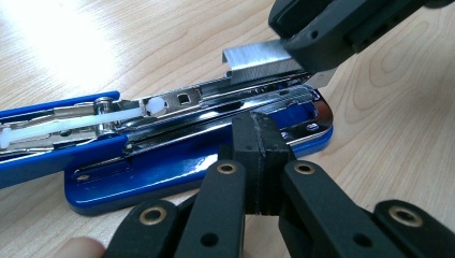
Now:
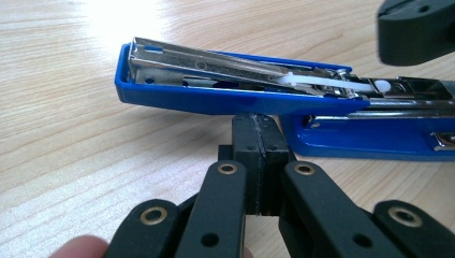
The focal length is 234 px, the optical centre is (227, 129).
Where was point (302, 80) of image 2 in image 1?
[22, 134]
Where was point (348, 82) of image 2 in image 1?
[103, 114]
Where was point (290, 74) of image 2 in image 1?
[5, 131]
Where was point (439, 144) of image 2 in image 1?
hidden
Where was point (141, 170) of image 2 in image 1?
out of view
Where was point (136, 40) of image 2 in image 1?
out of view
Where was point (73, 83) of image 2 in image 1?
out of view
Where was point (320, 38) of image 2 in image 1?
[158, 44]
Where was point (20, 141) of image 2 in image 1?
out of view
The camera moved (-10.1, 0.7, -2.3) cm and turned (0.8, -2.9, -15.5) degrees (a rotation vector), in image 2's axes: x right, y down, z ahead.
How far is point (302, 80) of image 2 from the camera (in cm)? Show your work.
In image 1: (22, 134)
Lens distortion: small
Corrected for the turn = (22, 134) rotated by (-0.8, 2.9, 15.5) degrees = (48, 86)
Shift in x = 48 − 302 = -254 px
Pixels from centre = 48 − 227 = -179 px
Depth = (focal length × move right − pixels from centre × move ahead) ÷ shift = (234 × (-10.1) − (-179) × (-2.3)) ÷ (-254) = (-2363.4 − 411.7) ÷ (-254) = -2775.1 ÷ (-254) = 10.9 cm
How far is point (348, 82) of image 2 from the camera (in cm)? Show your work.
In image 1: (103, 114)
Lens distortion: small
Corrected for the turn = (103, 114) rotated by (-0.8, 2.9, 15.5) degrees = (126, 87)
Shift in x = 126 − 348 = -222 px
Pixels from centre = 126 − 227 = -101 px
Depth = (focal length × move right − pixels from centre × move ahead) ÷ shift = (234 × (-10.1) − (-101) × (-2.3)) ÷ (-222) = (-2363.4 − 232.3) ÷ (-222) = -2595.7 ÷ (-222) = 11.7 cm
